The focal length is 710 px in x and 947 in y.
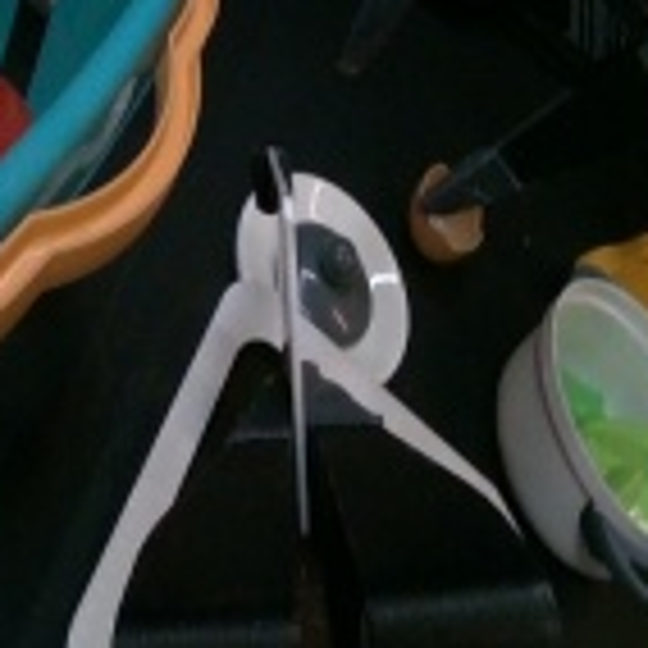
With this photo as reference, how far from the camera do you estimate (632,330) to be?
44.1 centimetres

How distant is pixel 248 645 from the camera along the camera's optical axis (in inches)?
2.84

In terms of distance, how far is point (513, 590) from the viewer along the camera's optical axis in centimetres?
7.7

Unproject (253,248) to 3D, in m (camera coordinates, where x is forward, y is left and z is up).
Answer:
(0.361, 0.036, 0.029)

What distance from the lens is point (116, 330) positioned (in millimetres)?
309

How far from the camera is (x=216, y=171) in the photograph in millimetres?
378

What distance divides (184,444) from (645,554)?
251mm

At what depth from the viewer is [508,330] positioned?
0.46m

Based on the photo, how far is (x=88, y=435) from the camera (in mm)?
284

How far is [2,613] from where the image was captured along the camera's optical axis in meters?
0.24

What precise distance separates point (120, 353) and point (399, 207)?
0.679ft

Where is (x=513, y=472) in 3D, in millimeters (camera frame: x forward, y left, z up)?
(401, -103, -61)

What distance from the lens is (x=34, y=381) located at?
28.0 cm

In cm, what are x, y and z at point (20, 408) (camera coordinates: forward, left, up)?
(27.3, 12.0, -2.5)
